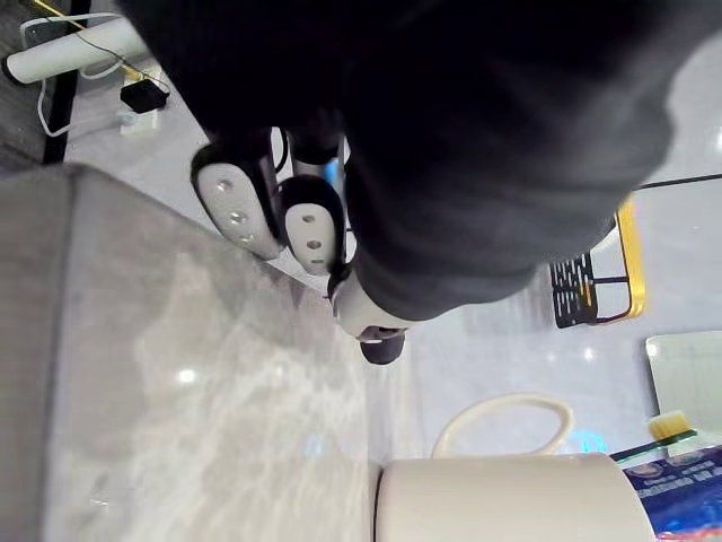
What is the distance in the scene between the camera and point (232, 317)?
0.254ft

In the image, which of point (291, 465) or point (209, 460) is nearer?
point (209, 460)

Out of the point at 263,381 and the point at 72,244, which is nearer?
the point at 72,244

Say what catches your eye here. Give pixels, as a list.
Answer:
- cup [495, 497]

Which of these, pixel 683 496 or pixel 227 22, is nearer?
pixel 227 22

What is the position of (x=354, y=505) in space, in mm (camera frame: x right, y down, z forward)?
(-7, 90, 138)

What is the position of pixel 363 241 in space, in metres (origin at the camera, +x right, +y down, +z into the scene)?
(-0.002, -0.009, 0.071)

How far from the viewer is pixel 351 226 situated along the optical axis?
0.243 feet

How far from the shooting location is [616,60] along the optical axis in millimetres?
38

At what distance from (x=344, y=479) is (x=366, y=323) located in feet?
0.224

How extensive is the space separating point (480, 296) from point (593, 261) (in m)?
0.509

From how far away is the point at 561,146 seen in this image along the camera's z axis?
45 millimetres

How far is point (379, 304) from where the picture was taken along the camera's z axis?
92 millimetres

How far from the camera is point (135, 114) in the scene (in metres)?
0.718

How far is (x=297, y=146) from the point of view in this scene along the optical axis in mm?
91

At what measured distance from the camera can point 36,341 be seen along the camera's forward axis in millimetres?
53

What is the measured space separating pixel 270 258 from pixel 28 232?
0.062m
